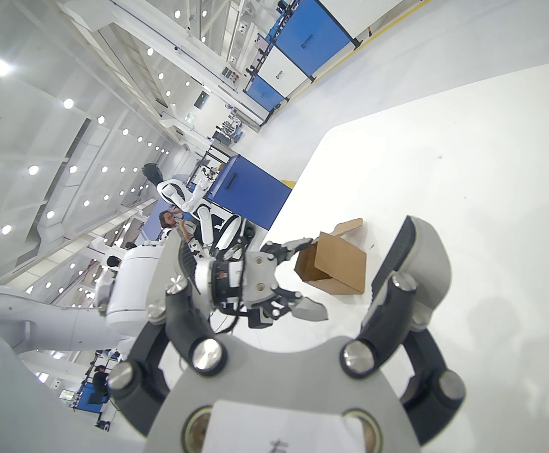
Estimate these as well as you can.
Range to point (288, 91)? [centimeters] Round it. 480 cm.
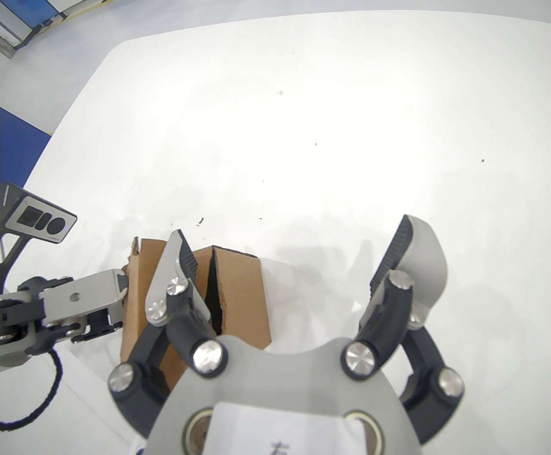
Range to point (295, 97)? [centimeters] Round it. 28 cm.
